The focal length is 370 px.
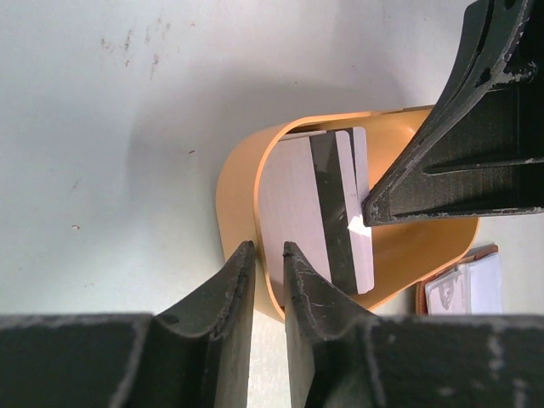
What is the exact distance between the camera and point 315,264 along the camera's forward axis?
0.582 feet

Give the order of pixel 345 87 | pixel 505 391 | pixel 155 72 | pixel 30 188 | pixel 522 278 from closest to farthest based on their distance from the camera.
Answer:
1. pixel 505 391
2. pixel 30 188
3. pixel 155 72
4. pixel 345 87
5. pixel 522 278

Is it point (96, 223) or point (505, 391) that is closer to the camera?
point (505, 391)

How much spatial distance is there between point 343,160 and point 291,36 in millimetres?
86

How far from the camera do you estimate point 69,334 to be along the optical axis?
33 mm

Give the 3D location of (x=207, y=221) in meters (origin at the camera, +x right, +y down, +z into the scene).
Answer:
(-0.032, 0.009, 0.180)

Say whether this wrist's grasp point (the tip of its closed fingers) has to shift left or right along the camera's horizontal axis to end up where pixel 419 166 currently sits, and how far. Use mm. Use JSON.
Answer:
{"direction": "right", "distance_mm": 71}

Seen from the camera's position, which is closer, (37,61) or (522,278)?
(37,61)

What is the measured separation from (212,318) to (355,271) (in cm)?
12.2

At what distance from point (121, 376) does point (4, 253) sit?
133 mm

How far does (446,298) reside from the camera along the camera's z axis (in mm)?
293

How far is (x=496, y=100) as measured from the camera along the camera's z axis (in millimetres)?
164

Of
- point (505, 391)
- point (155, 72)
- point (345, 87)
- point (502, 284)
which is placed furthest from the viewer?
point (502, 284)

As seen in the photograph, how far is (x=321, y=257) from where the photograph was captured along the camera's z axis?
0.584ft

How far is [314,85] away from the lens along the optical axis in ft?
0.72

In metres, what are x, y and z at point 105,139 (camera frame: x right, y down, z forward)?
(-0.070, -0.027, 0.153)

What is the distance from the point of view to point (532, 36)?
15.2cm

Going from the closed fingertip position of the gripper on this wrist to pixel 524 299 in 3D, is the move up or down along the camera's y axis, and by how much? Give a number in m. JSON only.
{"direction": "down", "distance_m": 0.090}

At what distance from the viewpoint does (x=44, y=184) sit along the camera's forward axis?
0.14 m

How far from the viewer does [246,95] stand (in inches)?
7.60

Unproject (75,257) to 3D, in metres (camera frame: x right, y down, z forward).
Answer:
(-0.079, 0.021, 0.146)

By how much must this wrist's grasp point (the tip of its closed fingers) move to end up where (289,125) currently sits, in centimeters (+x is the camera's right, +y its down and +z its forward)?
(0.9, -5.1, 0.4)

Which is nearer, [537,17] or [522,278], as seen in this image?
[537,17]

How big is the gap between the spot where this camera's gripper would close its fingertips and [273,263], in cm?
1.6

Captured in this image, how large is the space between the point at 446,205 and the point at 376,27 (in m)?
0.15

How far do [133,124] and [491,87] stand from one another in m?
0.16

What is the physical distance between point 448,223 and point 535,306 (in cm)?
27.1
